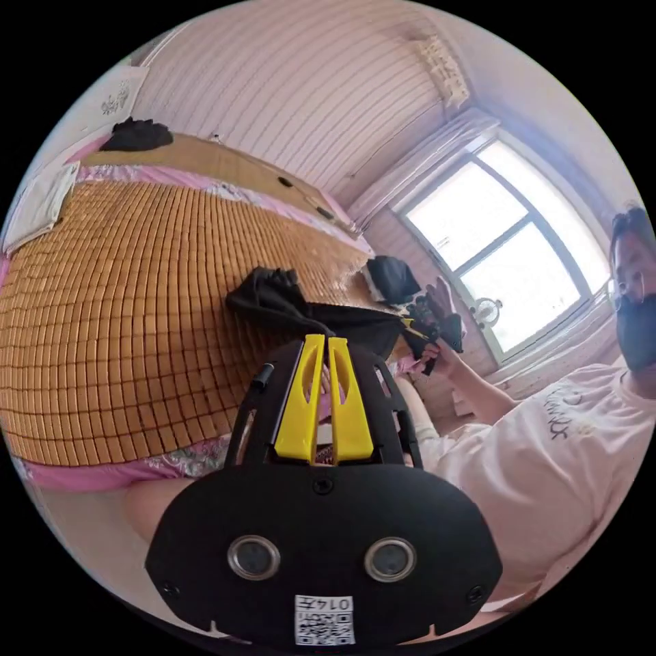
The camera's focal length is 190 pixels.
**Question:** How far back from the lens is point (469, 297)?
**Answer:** 1.739 meters.

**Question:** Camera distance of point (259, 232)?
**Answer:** 0.677 meters.

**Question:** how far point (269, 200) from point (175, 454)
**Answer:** 1.167 meters.

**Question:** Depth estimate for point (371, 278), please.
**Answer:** 1.091 meters.

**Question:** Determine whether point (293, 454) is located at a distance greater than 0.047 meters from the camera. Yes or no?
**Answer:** Yes.

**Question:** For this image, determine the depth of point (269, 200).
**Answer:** 0.896 meters.

